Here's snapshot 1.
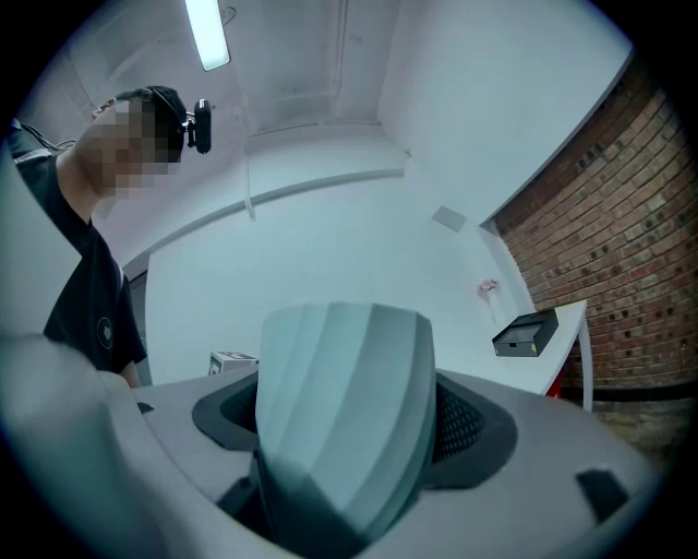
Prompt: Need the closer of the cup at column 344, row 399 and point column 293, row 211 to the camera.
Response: cup at column 344, row 399

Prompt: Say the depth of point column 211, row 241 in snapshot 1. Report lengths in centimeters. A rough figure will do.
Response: 86

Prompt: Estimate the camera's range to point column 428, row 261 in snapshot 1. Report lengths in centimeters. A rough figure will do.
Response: 95

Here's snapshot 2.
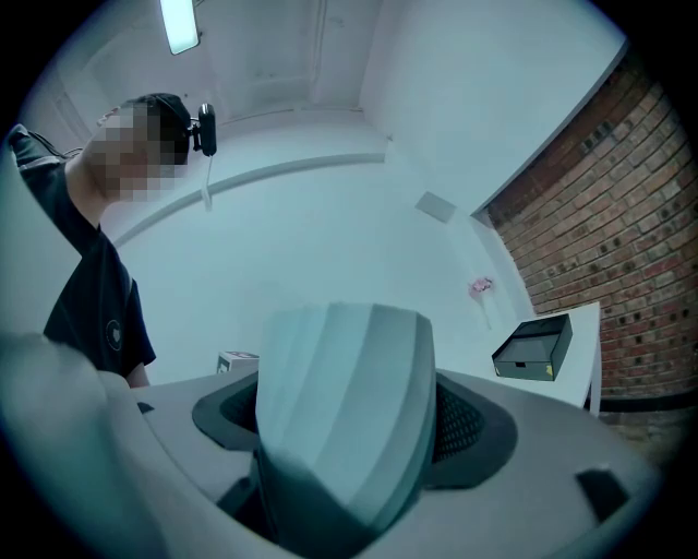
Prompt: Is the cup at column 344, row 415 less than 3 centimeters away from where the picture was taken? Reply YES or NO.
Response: NO.

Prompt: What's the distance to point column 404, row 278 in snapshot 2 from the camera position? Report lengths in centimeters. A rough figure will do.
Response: 76

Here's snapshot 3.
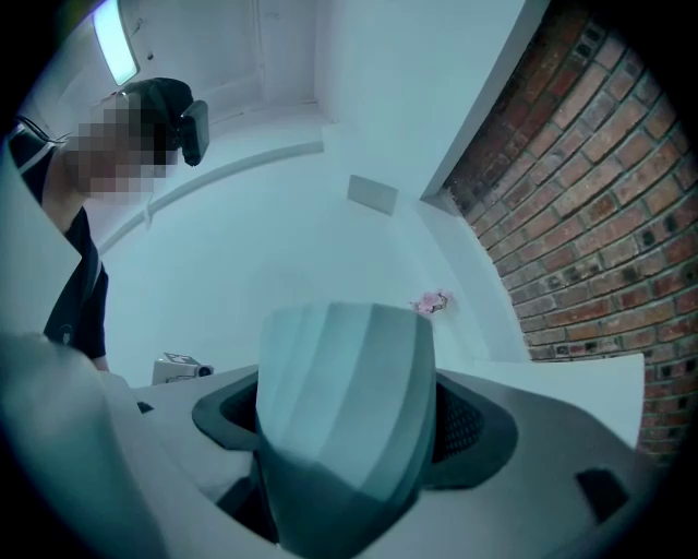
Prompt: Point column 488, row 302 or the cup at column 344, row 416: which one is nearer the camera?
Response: cup at column 344, row 416

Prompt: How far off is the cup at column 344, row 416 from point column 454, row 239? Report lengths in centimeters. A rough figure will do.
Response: 66

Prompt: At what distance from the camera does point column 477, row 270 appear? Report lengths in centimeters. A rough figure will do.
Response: 51

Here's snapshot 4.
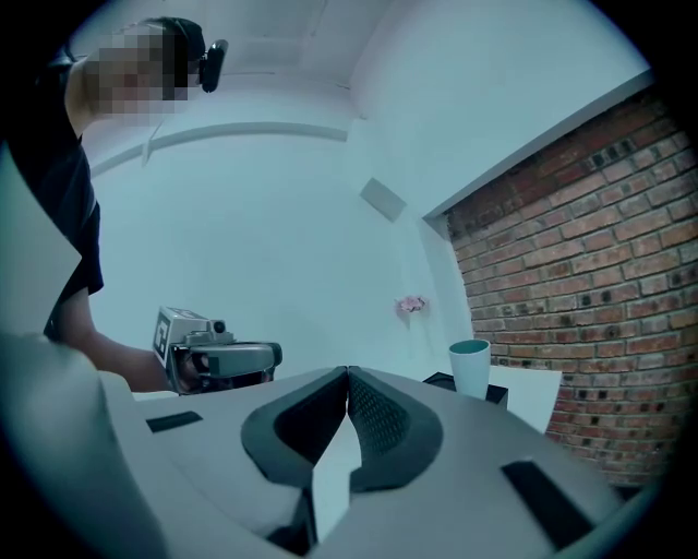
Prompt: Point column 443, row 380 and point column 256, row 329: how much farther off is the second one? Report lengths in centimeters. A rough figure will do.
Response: 16

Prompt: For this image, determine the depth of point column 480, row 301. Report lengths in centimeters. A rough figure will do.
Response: 62

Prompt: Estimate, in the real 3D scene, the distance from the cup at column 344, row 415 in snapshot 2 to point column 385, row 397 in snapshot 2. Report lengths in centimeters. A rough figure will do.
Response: 2

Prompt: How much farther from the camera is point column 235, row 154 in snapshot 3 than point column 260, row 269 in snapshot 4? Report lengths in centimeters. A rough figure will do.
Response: 17

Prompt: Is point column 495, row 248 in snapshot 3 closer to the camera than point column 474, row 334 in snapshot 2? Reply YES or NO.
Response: YES.

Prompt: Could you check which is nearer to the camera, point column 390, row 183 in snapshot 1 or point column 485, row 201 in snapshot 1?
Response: point column 485, row 201 in snapshot 1

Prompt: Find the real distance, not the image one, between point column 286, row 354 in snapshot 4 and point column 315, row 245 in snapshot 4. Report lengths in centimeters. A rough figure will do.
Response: 43

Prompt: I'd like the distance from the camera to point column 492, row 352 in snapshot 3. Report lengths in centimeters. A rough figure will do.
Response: 42

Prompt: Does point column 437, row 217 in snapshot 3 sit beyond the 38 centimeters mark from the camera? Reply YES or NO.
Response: YES.

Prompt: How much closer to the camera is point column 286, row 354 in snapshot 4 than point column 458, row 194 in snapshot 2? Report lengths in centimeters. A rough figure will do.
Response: 28

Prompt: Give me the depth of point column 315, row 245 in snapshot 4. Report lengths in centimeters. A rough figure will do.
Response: 65

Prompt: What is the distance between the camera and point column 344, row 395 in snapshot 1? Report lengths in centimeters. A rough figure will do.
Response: 6

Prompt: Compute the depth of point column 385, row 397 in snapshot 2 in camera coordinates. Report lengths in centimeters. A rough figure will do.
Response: 6

